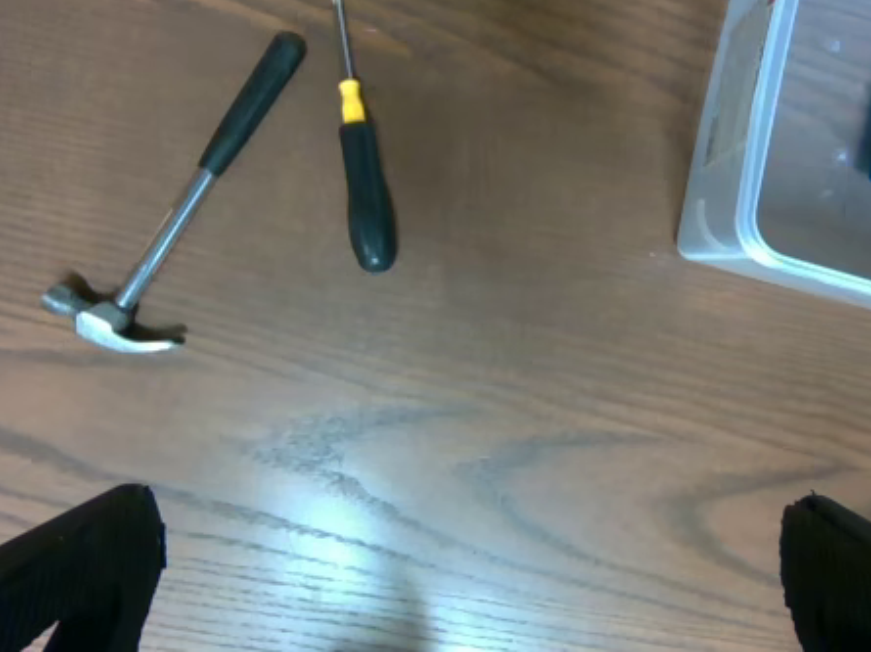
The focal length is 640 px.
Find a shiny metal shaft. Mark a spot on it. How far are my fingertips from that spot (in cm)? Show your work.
Where the fingertips would meet: pixel (468, 525), depth ≈ 9.5 cm
Shiny metal shaft: pixel (181, 214), depth ≈ 32.5 cm
Ahead = object depth − fingertip depth = 32.5 − 9.5 = 23.0 cm
Right of the fingertips ≈ -15.0 cm
Down from the fingertips ≈ -7.8 cm
Straight-line distance = √(ahead² + right² + down²) = √(23.0² + (-15.0)² + (-7.8)²) = 28.5 cm
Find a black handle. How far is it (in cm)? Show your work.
Position in the image: (284, 53)
Edge pixels: (210, 171), (296, 36)
Size in pixels = √((296 − 210)² + (171 − 36)²) = 160 px
Real size ≈ 8.3 cm
Distance = focal length × real size ÷ size in pixels = 640 × 8.3 ÷ 160 = 33.2 cm
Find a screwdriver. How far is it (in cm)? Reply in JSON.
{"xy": [372, 214], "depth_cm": 32.3}
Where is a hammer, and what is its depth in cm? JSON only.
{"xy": [102, 312], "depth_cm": 31.1}
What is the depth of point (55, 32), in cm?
32.4
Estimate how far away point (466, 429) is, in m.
0.338
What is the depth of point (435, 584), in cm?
33.5
